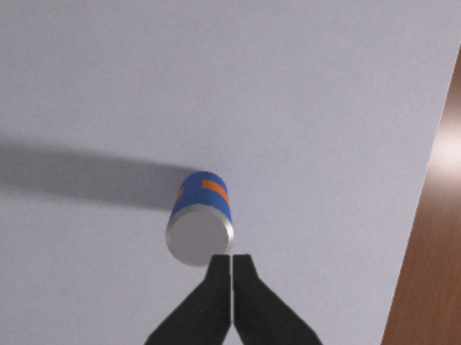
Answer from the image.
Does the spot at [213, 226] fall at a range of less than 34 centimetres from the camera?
yes
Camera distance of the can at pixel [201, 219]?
About 26.6 centimetres from the camera.
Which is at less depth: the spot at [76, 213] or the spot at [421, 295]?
The spot at [76, 213].
